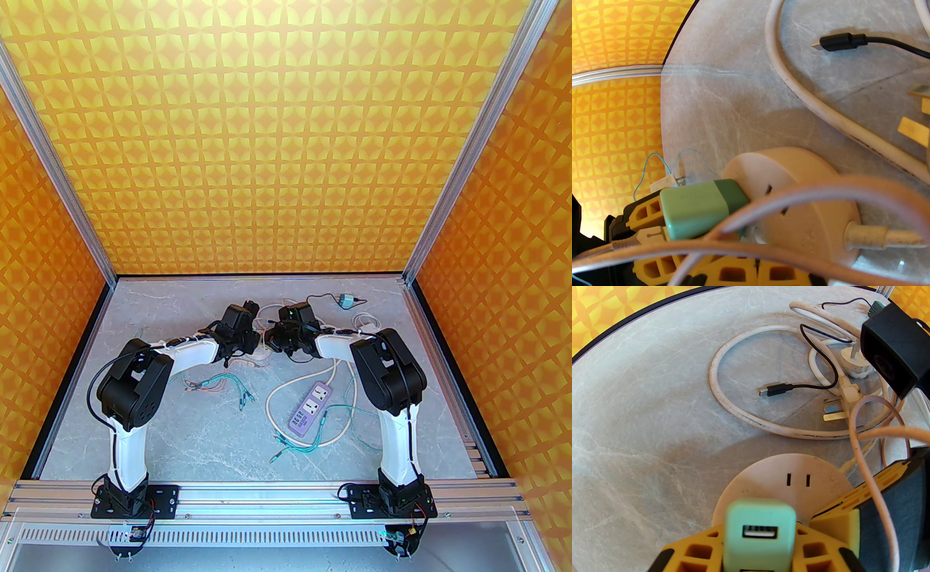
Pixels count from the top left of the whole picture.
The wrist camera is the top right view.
From where the camera stands, is the spot at pixel (697, 134) or the spot at pixel (852, 21) closer?
Looks like the spot at pixel (852, 21).

Find the depth of the spot at pixel (697, 81).
The depth is 233mm.

Which has the lower depth value, the spot at pixel (611, 194) or the socket @ (795, 179)?
It's the socket @ (795, 179).

Let me know the depth of the plug @ (698, 206).
Depth: 88mm.

For this image, determine the depth of the spot at pixel (786, 71).
105mm from the camera.

What's the straight distance from the socket @ (795, 179) over to the spot at pixel (799, 146)?
33mm or so.

Range to the spot at pixel (741, 155)?
Maybe 104mm.

Guess how far the spot at pixel (799, 146) is from the lens.
Its depth is about 107mm.

